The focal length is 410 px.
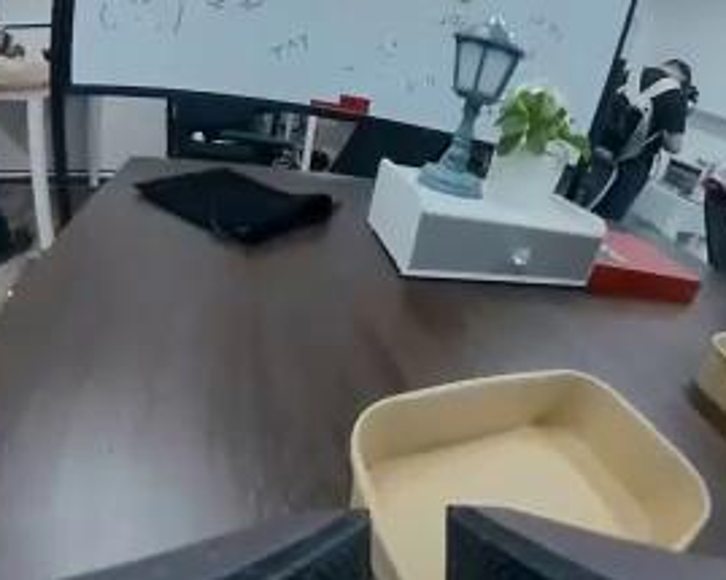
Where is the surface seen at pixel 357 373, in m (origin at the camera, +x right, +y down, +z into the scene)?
(-0.004, 0.054, 0.257)

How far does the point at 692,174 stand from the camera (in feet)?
7.85

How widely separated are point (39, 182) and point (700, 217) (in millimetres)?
3819

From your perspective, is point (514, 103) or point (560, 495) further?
point (514, 103)

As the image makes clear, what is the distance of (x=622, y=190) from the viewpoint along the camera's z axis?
2.02m

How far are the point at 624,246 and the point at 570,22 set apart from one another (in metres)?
0.61

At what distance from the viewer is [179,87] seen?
2.281ft

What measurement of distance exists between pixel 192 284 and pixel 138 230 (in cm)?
11.7

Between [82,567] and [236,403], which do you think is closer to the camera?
[82,567]

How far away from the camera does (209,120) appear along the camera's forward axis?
74.62 inches

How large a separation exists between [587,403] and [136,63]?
85.0 centimetres

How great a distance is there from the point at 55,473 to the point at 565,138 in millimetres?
517

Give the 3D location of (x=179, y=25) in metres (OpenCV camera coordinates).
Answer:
(-0.336, -0.474, 0.638)

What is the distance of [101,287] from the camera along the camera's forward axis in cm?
28.4

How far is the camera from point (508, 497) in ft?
0.60

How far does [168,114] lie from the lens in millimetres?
1882

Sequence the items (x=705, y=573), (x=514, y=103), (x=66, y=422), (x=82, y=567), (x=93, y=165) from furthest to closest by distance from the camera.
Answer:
(x=93, y=165)
(x=514, y=103)
(x=66, y=422)
(x=82, y=567)
(x=705, y=573)

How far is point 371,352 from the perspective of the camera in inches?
10.98

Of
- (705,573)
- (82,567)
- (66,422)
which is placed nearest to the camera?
(705,573)

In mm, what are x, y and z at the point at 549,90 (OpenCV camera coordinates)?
(199, -221, 392)

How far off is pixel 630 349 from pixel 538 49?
776mm

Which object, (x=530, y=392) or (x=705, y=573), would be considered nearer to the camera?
(x=705, y=573)

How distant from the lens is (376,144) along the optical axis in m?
1.18
